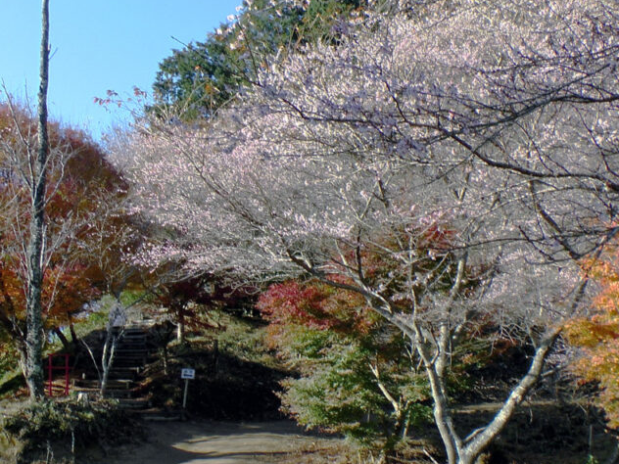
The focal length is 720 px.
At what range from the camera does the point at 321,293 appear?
45.2 ft

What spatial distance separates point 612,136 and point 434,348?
25.4 feet

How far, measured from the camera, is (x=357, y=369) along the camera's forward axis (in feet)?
43.5

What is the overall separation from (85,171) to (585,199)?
15323 mm

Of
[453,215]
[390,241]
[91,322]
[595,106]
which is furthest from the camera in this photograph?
[91,322]

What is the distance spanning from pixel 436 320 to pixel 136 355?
1516cm

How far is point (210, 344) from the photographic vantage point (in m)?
24.4

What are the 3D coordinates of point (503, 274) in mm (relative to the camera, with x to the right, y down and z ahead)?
(2835, 624, 10535)

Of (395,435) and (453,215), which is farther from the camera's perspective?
(395,435)

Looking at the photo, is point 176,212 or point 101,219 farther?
point 101,219

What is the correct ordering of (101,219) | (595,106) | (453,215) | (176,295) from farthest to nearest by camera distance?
(176,295) > (101,219) > (453,215) > (595,106)

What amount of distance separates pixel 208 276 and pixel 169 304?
1.44m

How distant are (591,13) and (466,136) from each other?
233cm

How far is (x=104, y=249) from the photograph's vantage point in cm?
1774

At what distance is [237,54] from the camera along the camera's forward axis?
13.8 meters

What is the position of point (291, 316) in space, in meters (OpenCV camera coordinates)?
(-0.35, 1.64, 13.83)

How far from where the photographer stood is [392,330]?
13653 mm

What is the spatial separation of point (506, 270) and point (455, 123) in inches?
245

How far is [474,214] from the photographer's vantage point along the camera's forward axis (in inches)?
316

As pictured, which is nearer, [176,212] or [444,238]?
[444,238]

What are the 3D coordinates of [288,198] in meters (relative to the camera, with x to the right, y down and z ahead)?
(-0.34, -0.54, 11.48)

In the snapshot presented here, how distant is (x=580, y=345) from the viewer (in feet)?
35.4

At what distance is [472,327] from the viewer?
13297mm
